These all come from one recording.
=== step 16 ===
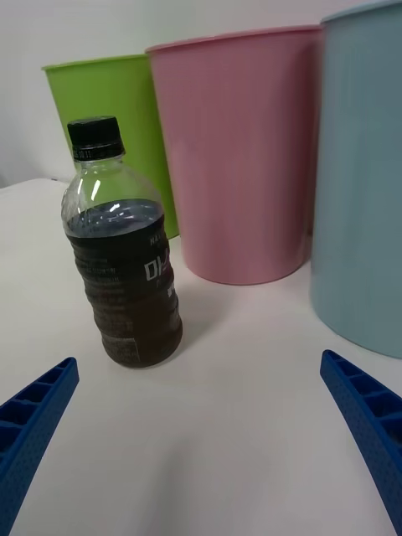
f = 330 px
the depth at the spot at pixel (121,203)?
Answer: approximately 20.2 centimeters
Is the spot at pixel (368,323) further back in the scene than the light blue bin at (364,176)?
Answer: yes
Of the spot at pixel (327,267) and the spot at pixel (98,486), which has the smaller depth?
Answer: the spot at pixel (98,486)
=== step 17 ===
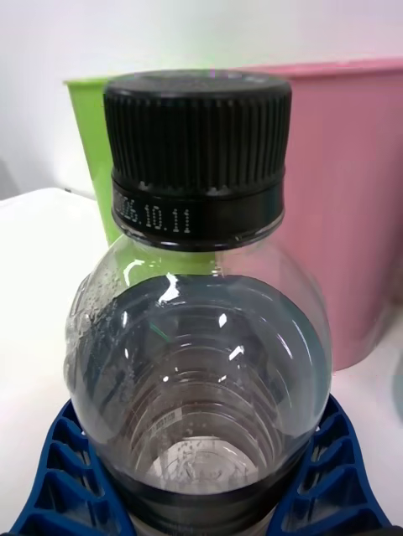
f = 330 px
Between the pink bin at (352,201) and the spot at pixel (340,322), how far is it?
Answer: approximately 9.6 centimeters
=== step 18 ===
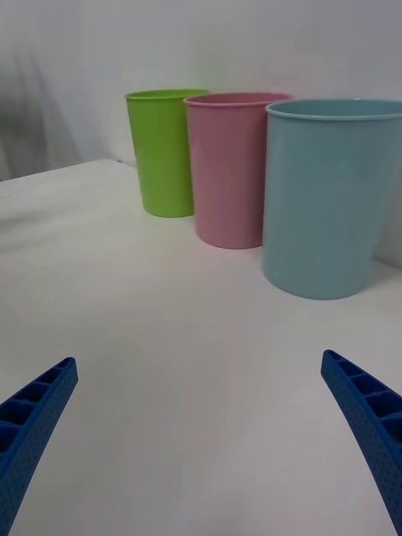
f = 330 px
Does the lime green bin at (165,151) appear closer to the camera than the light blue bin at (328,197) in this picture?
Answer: no
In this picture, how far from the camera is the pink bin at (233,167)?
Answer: approximately 47.6 centimeters
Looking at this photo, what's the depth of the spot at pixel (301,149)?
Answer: approximately 34.4 centimeters
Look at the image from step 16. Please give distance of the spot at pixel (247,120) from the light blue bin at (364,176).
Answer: approximately 10.5 centimeters
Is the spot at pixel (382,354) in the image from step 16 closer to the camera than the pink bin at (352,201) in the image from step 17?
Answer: no
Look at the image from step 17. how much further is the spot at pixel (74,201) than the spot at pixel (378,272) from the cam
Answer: approximately 46.5 centimeters
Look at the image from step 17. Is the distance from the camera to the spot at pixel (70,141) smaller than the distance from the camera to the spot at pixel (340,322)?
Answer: no
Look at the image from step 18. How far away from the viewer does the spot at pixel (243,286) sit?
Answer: approximately 46.5 centimeters
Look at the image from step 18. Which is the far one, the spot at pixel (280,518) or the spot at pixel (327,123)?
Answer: the spot at pixel (327,123)
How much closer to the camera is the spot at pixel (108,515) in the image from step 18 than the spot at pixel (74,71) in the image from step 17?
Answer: 30.9 centimeters
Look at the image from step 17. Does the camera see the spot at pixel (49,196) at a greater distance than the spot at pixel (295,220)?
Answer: yes
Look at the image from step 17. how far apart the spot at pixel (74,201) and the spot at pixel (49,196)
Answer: approximately 9.1 centimeters
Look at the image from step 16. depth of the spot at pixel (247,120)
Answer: approximately 26.1 centimeters
